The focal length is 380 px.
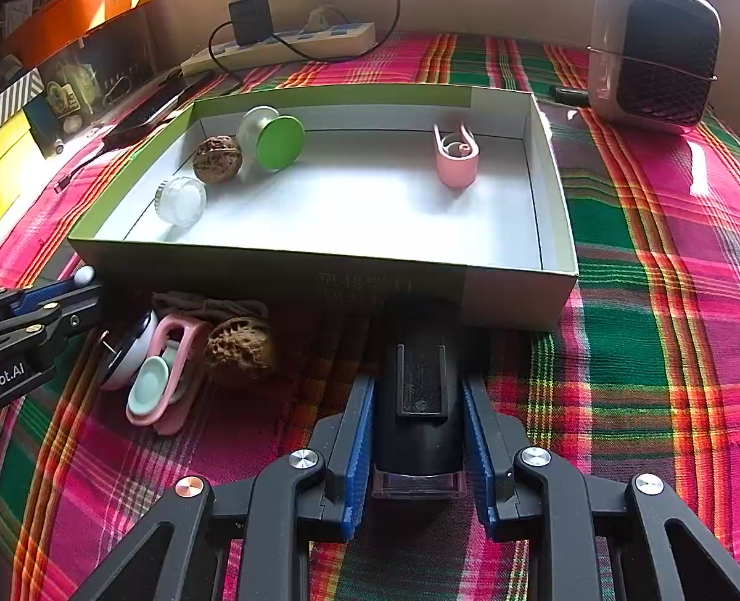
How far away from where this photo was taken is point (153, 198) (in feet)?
0.71

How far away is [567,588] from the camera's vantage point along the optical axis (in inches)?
1.60

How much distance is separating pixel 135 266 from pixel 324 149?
0.439 ft

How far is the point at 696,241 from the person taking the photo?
15.4 cm

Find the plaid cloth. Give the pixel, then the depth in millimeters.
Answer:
(694, 260), 146 millimeters

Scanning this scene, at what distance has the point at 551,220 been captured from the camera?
14.4 cm

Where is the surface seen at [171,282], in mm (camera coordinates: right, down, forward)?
(-93, -8, 159)

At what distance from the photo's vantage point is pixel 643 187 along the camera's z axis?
0.18 metres

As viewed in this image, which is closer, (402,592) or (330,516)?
(330,516)

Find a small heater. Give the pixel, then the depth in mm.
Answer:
(654,50), 167 mm

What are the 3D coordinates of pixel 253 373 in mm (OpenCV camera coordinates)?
(-40, 25, 123)

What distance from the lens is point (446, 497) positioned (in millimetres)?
101

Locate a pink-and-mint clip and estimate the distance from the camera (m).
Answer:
(161, 386), 0.117 m

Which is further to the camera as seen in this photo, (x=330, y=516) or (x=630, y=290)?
(x=630, y=290)

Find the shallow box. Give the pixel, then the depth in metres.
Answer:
(546, 167), 0.156 metres

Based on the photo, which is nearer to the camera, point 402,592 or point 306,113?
point 402,592

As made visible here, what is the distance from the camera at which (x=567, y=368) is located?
0.411 feet

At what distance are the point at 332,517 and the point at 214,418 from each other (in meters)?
0.08

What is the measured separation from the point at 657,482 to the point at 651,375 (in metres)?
0.08

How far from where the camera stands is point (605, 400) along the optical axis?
115 millimetres

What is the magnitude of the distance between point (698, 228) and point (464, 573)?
220mm
